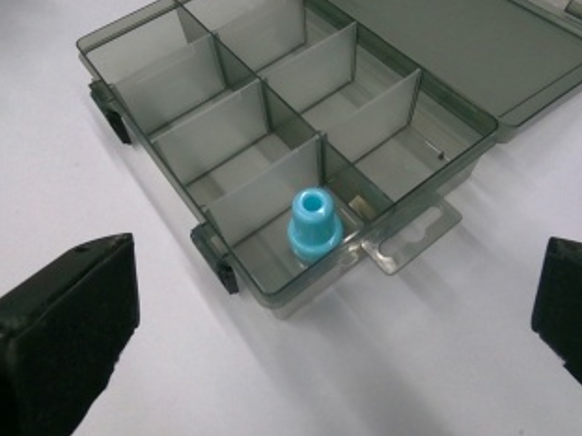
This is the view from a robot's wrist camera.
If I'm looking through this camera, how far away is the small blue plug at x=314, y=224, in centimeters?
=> About 16.9 cm from the camera.
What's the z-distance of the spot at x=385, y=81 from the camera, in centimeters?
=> 24.3 cm, roughly.
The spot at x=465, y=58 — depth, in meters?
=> The depth is 0.251 m.
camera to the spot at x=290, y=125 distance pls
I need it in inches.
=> Roughly 8.2 in from the viewpoint.
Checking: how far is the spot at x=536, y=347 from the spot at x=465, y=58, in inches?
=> Around 6.9 in.
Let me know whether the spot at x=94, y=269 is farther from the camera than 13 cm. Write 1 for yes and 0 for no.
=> 0
